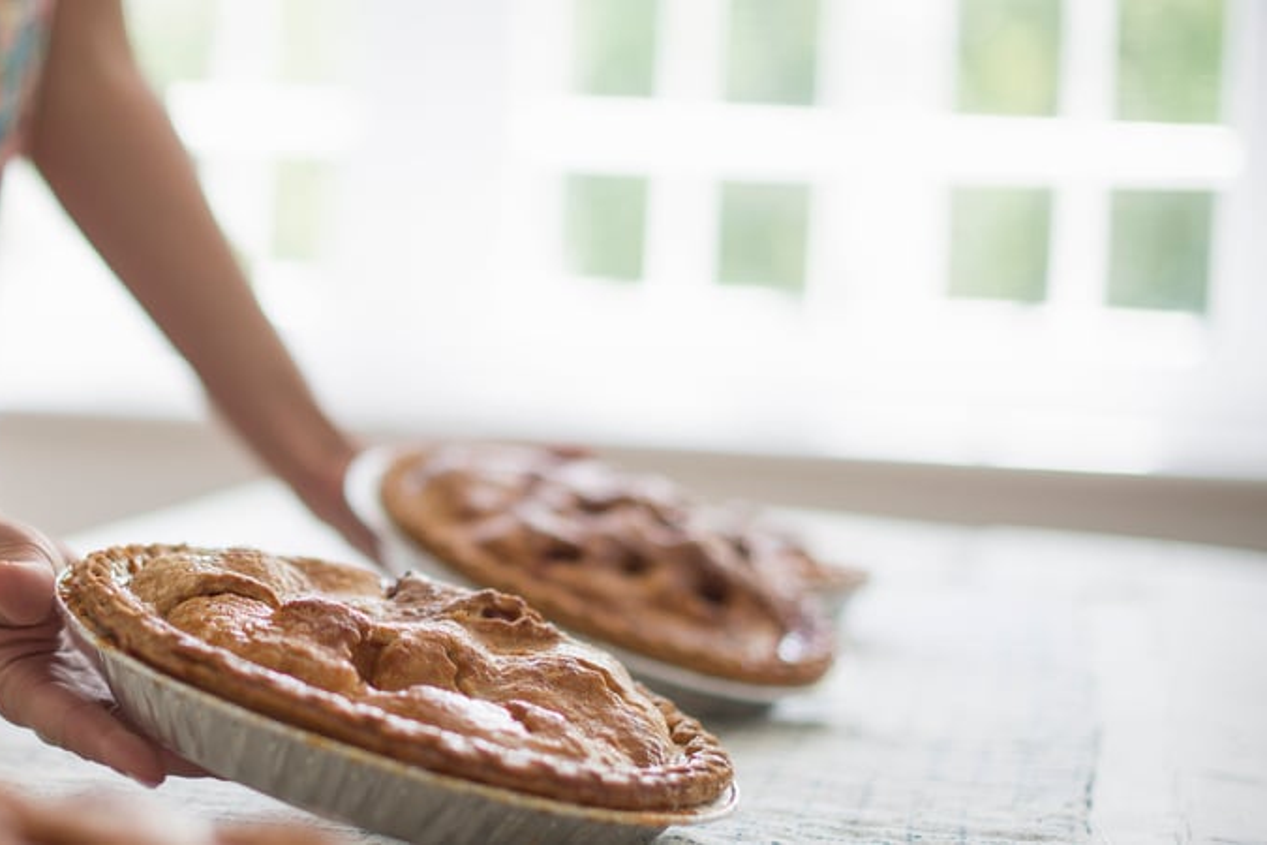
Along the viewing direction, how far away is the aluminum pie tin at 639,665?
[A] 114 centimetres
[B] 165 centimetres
A
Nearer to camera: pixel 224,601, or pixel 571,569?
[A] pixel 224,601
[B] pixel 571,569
A
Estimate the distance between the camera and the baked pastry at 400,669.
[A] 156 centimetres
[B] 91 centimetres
B
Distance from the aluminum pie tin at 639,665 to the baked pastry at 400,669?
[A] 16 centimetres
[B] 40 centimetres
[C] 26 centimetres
C
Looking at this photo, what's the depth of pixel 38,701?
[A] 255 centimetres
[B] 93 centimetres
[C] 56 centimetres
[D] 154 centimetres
B
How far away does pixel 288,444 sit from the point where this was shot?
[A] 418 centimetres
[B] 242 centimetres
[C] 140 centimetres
C
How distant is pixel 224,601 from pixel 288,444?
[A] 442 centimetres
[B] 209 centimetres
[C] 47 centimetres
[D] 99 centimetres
C
